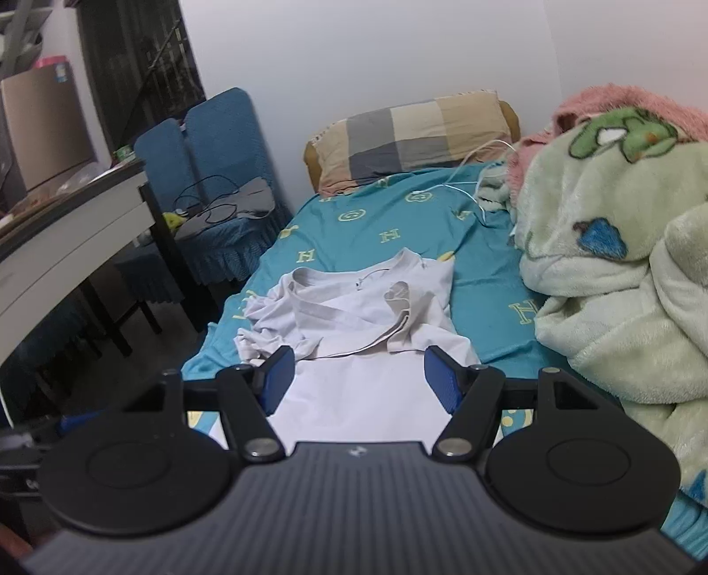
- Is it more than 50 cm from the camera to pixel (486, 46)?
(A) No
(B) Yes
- B
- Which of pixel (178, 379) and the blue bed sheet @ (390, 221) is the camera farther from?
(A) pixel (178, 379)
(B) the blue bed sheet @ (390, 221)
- B
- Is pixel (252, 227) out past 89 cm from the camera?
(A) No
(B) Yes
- B
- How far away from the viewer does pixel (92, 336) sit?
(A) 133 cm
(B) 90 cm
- A
